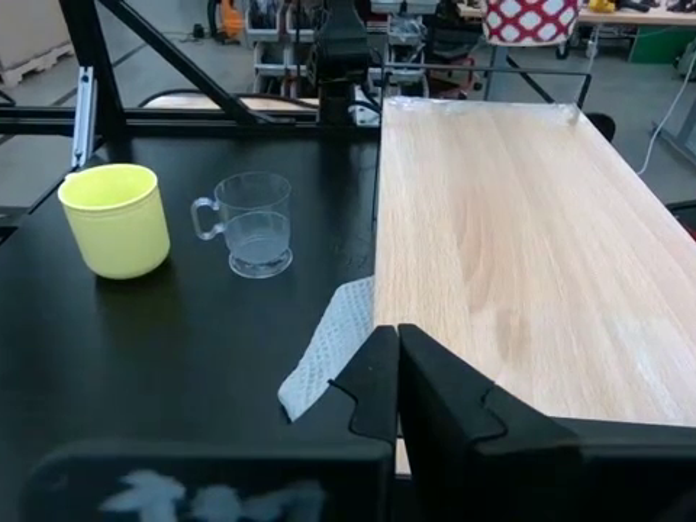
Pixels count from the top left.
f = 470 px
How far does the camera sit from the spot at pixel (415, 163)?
0.361 metres
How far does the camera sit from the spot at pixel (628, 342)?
0.220 metres
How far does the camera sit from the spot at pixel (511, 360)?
0.212 metres
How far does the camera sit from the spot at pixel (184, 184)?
0.627 metres
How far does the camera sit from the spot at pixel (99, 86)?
0.708 metres
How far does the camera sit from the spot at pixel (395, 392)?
0.072 metres
